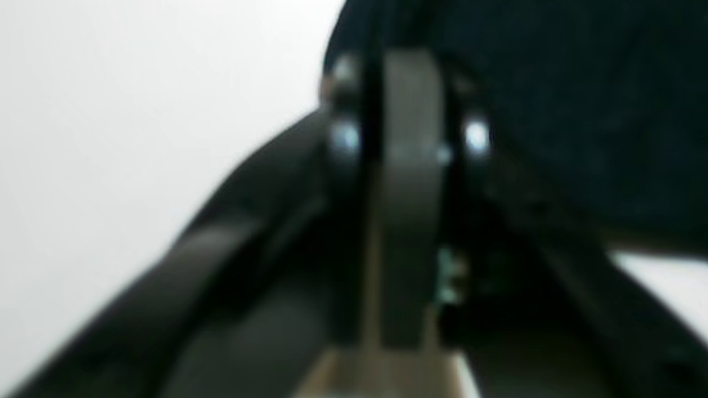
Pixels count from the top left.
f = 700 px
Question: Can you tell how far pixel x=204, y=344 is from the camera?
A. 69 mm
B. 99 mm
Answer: A.

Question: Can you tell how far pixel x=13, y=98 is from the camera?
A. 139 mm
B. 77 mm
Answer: A.

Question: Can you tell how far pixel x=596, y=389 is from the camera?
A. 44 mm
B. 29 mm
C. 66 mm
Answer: C.

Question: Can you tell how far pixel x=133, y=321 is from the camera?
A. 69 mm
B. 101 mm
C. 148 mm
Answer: A.

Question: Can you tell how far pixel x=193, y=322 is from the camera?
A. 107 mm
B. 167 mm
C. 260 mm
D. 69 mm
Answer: D.

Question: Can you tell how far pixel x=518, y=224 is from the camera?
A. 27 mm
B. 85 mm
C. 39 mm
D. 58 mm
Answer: B.

